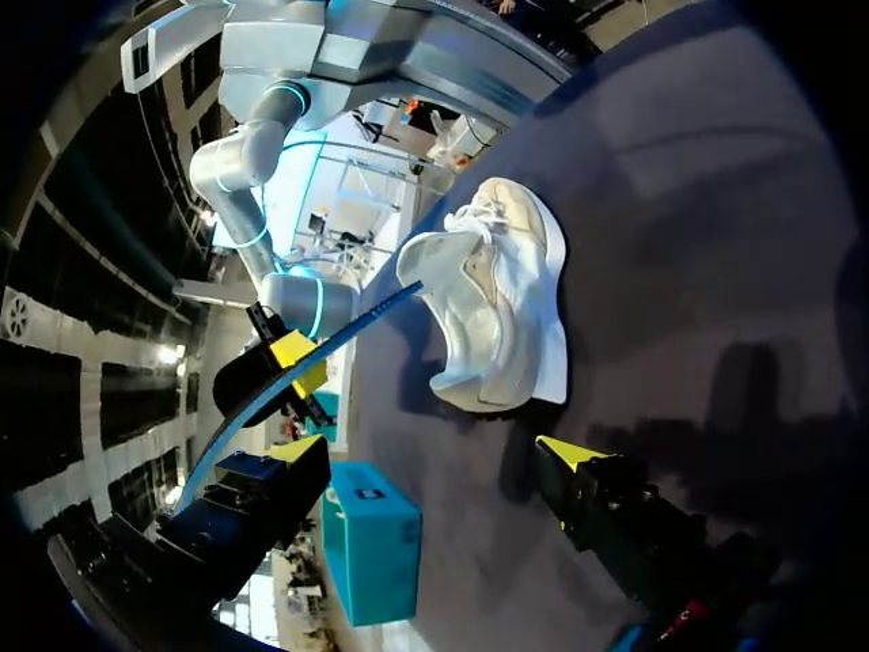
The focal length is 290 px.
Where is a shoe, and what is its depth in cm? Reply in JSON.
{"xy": [496, 313], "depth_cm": 22.8}
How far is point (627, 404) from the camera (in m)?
0.190
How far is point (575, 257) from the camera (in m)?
0.263
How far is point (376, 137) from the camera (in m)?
2.494
